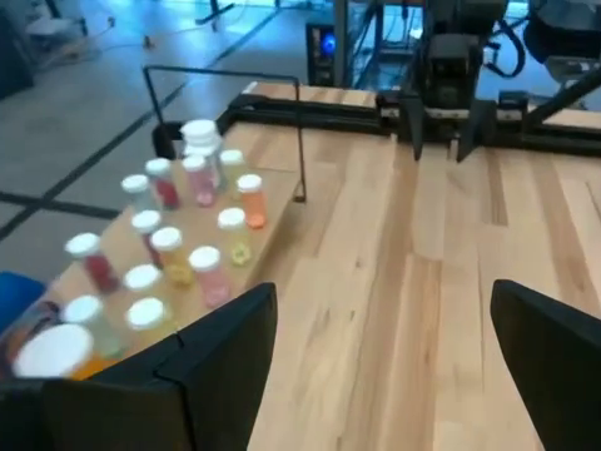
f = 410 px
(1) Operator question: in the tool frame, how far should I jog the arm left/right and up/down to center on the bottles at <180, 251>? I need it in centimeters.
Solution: 17.0 centimeters left / 9.6 centimeters down.
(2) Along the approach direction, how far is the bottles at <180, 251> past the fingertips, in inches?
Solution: Roughly 10.2 inches.
